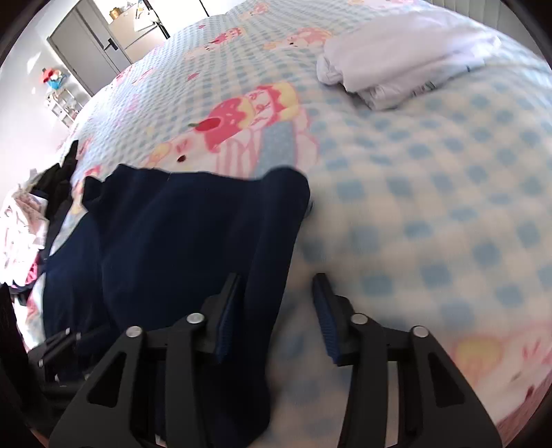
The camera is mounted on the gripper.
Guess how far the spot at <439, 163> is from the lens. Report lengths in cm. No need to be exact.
11 cm
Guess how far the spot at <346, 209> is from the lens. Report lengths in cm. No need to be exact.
12 cm
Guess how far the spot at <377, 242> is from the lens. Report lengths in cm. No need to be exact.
11 cm
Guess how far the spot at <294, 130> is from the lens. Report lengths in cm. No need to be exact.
19 cm
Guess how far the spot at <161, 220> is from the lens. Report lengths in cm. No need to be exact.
14 cm
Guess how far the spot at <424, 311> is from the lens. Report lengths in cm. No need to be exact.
8 cm
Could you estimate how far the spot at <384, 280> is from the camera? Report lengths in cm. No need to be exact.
10 cm
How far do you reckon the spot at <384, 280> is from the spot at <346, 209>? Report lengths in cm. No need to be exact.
5 cm
